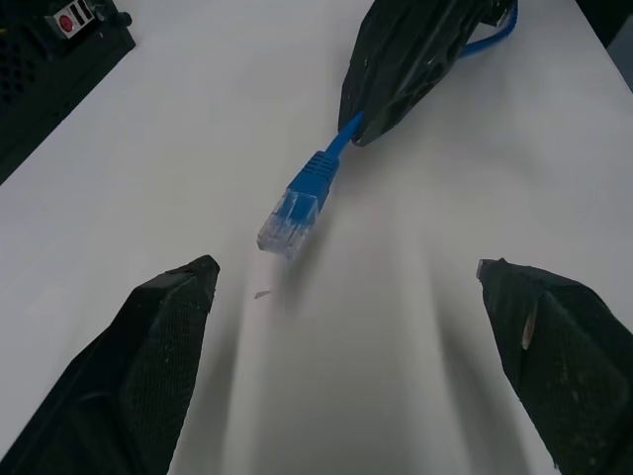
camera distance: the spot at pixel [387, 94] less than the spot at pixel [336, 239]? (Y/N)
Y

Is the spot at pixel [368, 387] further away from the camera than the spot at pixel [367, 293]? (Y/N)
N

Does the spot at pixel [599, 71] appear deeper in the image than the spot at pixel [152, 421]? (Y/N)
Y

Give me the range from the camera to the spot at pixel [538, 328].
Roughly 2.9 inches

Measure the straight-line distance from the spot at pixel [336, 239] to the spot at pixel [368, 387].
Roughly 2.4 inches

